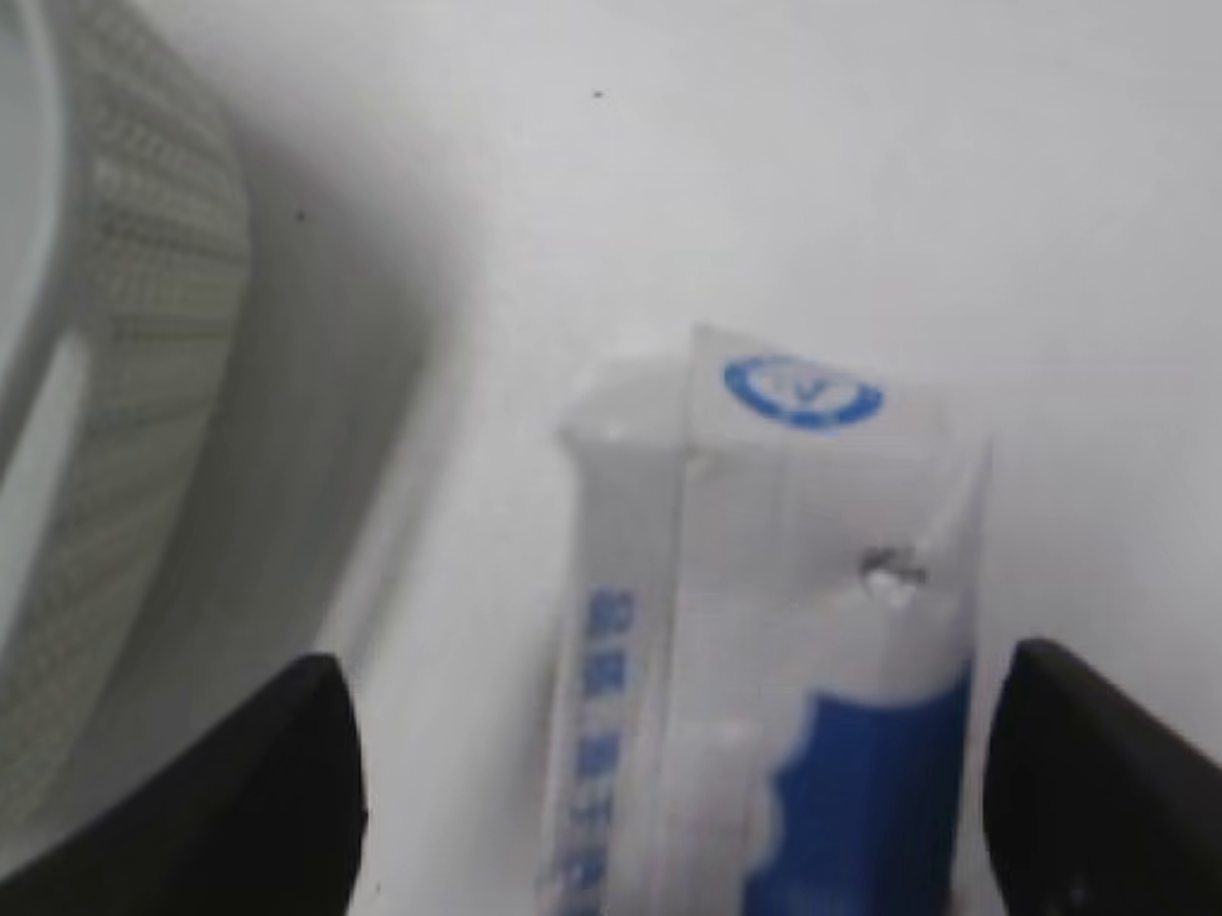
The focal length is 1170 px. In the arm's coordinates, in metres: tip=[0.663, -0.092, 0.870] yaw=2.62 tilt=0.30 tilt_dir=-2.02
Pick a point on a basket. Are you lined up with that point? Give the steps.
Basket: pixel (87, 400)
Going straight down, the gripper lands at: (681, 595)
Error right in the image ≈ -0.063 m
Error up in the image ≈ 0.036 m
Image right, in the arm's axes = (cos(yaw), sin(yaw)) = (cos(2.62), sin(2.62)) = (-0.867, 0.498)
Image up, in the arm's axes = (-sin(yaw), cos(yaw)) = (-0.498, -0.867)
Move = error right * image right + error up * image up = -0.063 * (-0.867, 0.498) + 0.036 * (-0.498, -0.867) = (0.037, -0.063) m
Target = tip + move = (0.663, -0.092) + (0.037, -0.063) = (0.700, -0.155) m
Length of the move = sqrt(0.037^2 + (-0.063)^2) = 0.073 m
Lined up (within 0.02 m)? 0.073 >= 0.02, so no
